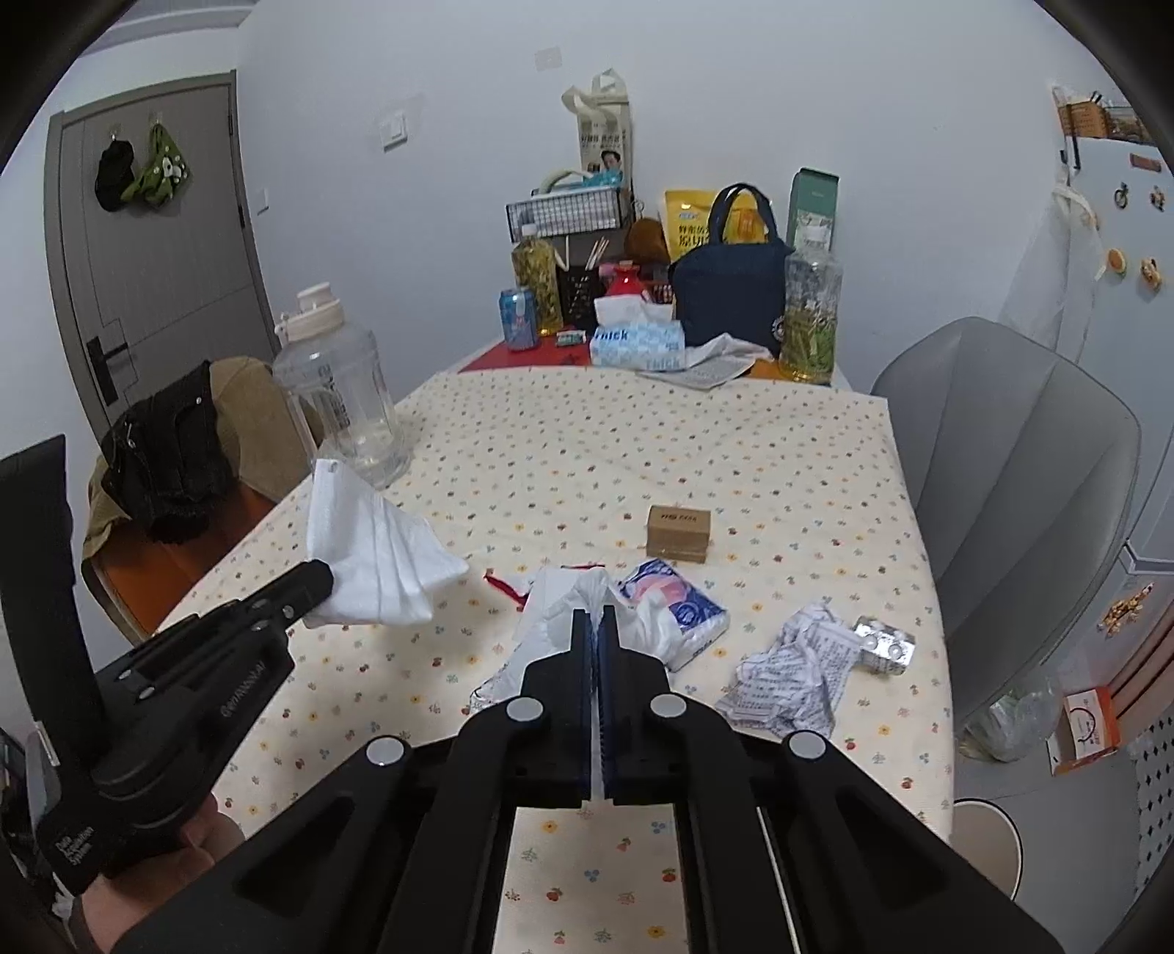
please estimate depth for the brown box @ 679,534
=> 0.320m.
Let's figure out how wide the brown box @ 679,534 is.
=> 0.045m.
What is the Euclidean distance between the white tissue @ 385,555 and the brown box @ 679,534?
=> 0.199m.
